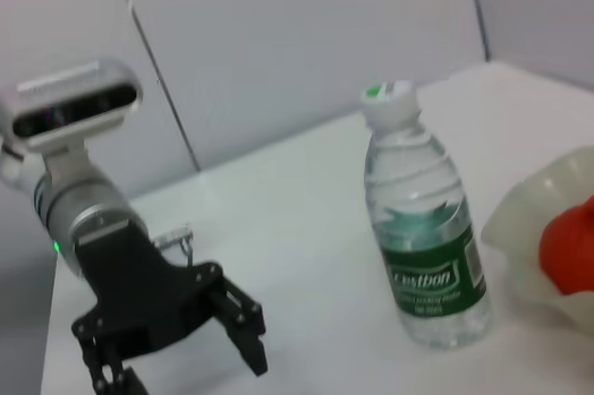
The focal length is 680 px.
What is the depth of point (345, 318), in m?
0.510
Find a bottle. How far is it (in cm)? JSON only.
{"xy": [414, 187], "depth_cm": 40.0}
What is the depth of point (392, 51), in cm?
85.9
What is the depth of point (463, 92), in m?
0.812
